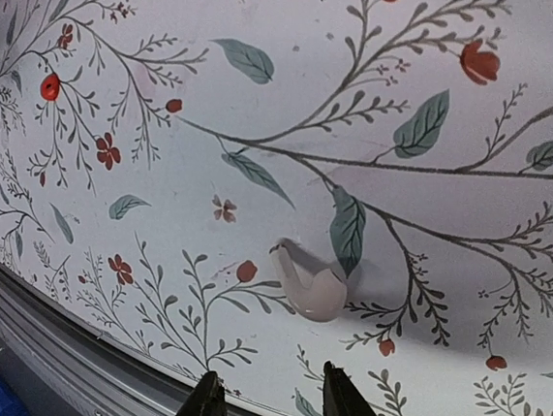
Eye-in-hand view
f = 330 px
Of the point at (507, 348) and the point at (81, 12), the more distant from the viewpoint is the point at (81, 12).
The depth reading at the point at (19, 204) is 202 mm.
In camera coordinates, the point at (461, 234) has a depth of 90 mm.
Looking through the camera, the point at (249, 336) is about 136 mm away.
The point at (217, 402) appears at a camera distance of 83 mm.
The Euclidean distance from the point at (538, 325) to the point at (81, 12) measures 239 mm.
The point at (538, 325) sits 84 mm from the camera.
